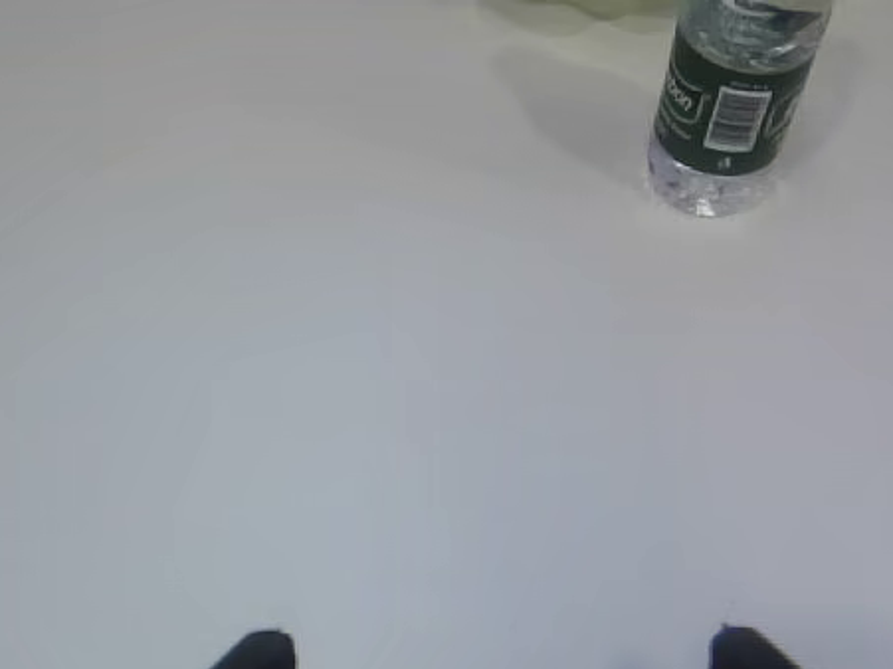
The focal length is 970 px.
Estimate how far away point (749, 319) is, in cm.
42.4
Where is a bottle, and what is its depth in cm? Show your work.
Pixel: (741, 60)
Opposite edges: (667, 86), (792, 114)
Size in the image = √((792 − 667)² + (114 − 86)²) = 128 px
True size ≈ 5.4 cm
Depth = focal length × true size ÷ size in the image = 970 × 5.4 ÷ 128 = 40.9 cm
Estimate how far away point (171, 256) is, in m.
0.431
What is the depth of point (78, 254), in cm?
43.0
